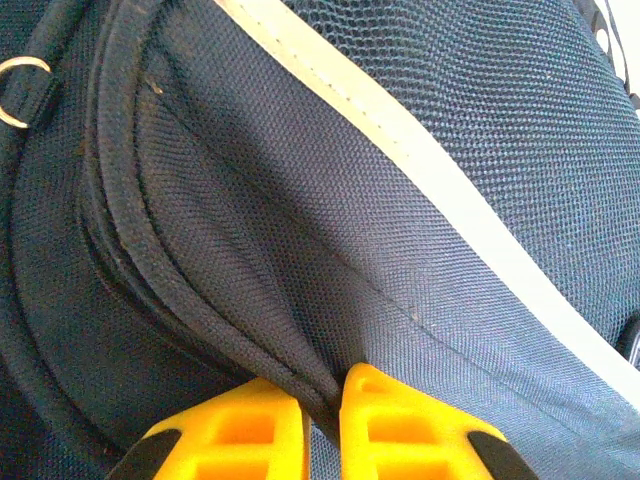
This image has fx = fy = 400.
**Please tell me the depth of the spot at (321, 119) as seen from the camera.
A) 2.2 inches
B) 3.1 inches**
B)

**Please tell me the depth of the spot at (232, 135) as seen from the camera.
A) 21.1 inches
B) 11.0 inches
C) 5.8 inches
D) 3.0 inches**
D)

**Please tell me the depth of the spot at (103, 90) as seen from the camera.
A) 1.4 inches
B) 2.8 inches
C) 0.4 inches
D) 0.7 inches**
B)

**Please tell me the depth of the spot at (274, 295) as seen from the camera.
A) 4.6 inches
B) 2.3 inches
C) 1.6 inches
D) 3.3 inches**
D)

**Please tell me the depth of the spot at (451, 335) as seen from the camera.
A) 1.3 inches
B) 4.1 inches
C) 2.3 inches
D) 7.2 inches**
B)

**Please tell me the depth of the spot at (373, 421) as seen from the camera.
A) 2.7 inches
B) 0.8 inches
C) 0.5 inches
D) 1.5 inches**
A)

